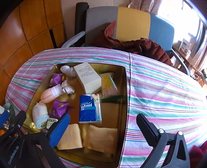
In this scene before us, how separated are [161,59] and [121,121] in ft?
1.980

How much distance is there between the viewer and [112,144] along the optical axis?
128 millimetres

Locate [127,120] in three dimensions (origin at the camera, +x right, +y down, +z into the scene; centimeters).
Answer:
(6.7, 8.1, 19.5)

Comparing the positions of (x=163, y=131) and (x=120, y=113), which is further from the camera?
(x=120, y=113)

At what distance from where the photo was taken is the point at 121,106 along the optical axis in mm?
219

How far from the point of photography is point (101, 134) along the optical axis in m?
0.142

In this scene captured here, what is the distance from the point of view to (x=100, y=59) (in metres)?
0.351

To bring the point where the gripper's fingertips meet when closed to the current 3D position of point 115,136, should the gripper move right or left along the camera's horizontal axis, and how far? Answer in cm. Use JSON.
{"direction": "right", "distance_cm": 2.3}

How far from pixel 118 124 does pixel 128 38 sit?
90.9 centimetres

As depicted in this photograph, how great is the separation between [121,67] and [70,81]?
0.189 m

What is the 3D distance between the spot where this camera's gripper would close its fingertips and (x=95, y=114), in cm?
5.3

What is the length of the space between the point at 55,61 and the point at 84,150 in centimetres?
44.4

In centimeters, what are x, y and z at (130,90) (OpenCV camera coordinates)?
(9.1, 0.0, 25.5)

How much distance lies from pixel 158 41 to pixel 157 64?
62.7cm

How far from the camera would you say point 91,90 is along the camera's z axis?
0.219m

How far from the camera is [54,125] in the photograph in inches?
2.80

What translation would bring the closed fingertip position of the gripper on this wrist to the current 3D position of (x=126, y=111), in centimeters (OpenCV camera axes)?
(4.7, 0.7, 2.4)

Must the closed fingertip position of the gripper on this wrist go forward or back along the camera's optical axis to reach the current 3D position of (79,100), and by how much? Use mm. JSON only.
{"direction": "forward", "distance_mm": 67}

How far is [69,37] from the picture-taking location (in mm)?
1081

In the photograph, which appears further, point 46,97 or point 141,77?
point 141,77

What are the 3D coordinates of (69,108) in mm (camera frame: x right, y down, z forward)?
(-101, 55, 219)

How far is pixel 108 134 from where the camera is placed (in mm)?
140

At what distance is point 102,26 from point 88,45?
0.305 metres

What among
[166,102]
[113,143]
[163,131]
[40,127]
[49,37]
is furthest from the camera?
[49,37]

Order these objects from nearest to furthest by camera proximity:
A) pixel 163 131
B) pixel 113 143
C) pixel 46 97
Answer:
pixel 163 131 < pixel 113 143 < pixel 46 97

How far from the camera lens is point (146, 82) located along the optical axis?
0.273 meters
